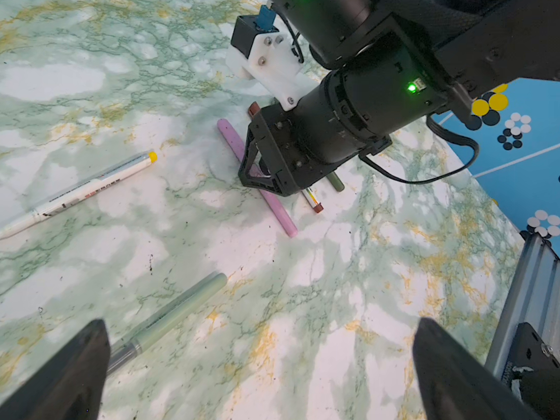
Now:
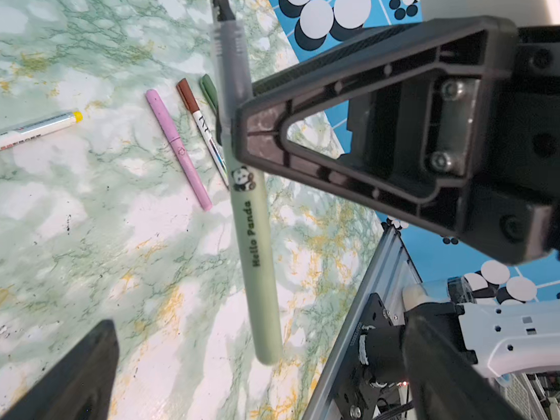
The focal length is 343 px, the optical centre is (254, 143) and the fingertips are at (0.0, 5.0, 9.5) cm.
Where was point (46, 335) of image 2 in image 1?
[136, 381]
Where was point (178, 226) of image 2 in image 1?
[263, 257]
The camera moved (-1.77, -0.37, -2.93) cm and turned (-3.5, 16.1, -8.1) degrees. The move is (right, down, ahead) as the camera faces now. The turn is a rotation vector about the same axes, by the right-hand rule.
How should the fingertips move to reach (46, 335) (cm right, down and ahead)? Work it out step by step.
In image 1: (136, 381)
Lens distortion: small
With the camera's turn undone = (136, 381) rotated by (3.5, -16.1, 8.1) degrees = (-16, 359)
Parallax in x = -16 − 46 = -62 px
Pixels from centre = -16 − 254 = -270 px
Depth = (focal length × move right − pixels from centre × move ahead) ÷ parallax = (343 × (-1.77) − (-270) × (-2.93)) ÷ (-62) = (-607.11 − 791.1) ÷ (-62) = -1398.21 ÷ (-62) = 22.6 cm
Right of the camera ≈ -13.8 cm
Down from the camera ≈ 11.9 cm
From the fingertips = (right, down, depth) − fingertips = (-13.8, 11.9, 22.6) − (0.0, 5.0, 9.5) = (-13.8, 6.9, 13.1) cm
Between the fingers? no
